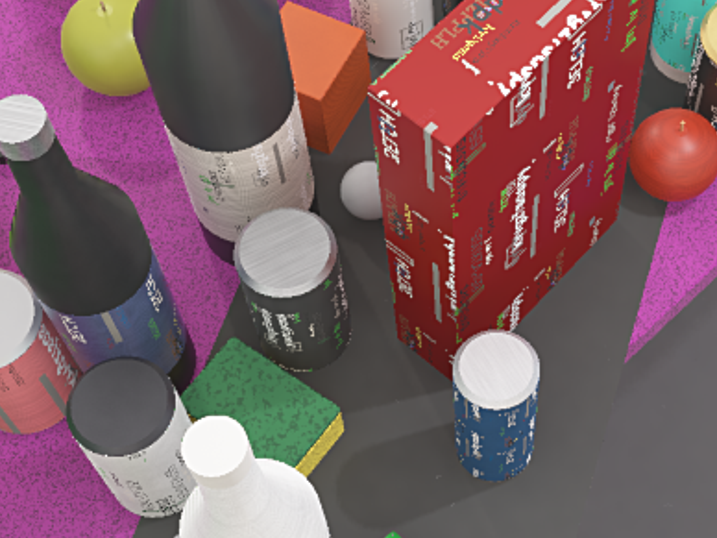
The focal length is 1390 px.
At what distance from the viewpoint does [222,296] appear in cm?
102.8

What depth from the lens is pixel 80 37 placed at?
106.4 cm

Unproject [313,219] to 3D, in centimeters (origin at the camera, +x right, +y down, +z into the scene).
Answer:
(-2.9, -3.2, 91.0)

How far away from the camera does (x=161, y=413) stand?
852mm

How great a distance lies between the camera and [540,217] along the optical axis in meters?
0.891

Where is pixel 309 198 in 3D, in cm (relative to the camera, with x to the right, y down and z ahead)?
(-3.4, -5.0, 100.4)

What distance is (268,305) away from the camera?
90.4 centimetres

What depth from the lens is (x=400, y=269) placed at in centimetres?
89.4

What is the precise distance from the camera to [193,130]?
0.883 metres

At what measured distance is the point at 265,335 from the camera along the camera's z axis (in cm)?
95.6

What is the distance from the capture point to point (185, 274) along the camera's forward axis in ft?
3.410
